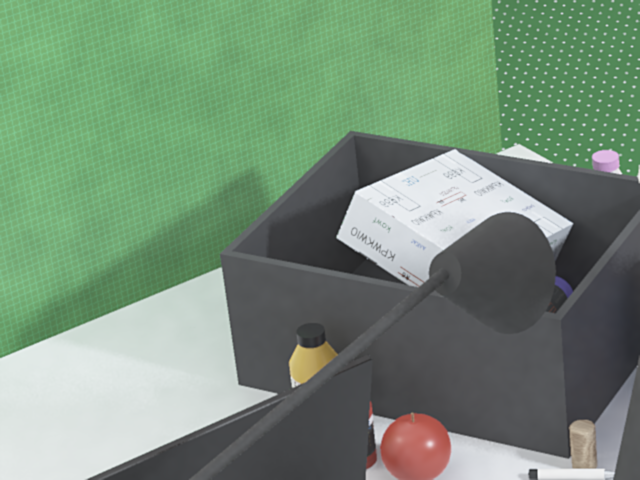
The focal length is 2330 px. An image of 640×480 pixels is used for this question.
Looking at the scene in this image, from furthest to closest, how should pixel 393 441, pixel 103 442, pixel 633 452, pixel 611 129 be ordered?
pixel 611 129, pixel 103 442, pixel 393 441, pixel 633 452

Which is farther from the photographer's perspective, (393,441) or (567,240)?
(567,240)

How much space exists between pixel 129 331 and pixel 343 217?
0.930 ft

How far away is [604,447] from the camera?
2418mm

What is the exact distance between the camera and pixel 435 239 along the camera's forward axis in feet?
8.027

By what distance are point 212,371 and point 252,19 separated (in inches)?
17.45

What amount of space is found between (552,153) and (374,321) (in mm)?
2249

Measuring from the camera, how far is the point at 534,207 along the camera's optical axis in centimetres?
260.0

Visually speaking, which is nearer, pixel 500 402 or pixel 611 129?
pixel 500 402

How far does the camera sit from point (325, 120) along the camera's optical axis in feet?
9.512

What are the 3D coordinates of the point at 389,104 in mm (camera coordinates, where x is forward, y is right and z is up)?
(2947, 88, 172)

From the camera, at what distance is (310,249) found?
2.668m

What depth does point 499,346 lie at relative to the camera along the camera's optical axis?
2.378 meters

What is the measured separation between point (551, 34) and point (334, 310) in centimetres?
275.2

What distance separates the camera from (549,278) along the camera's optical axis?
216.2 centimetres

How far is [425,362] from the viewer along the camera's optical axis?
8.000ft

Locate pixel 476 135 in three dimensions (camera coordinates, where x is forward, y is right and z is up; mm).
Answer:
(3049, 205, 137)
